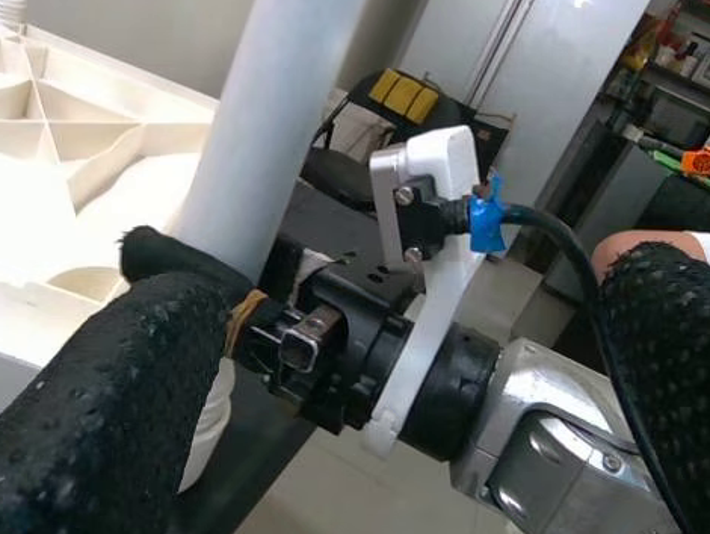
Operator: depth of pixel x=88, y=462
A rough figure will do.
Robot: 61 mm
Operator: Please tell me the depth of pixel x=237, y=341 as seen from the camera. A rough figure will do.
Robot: 221 mm
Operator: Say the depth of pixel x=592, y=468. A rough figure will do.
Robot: 203 mm
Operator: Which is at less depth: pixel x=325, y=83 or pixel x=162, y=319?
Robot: pixel x=162, y=319
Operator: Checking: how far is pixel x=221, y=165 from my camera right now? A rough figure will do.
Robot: 235 mm
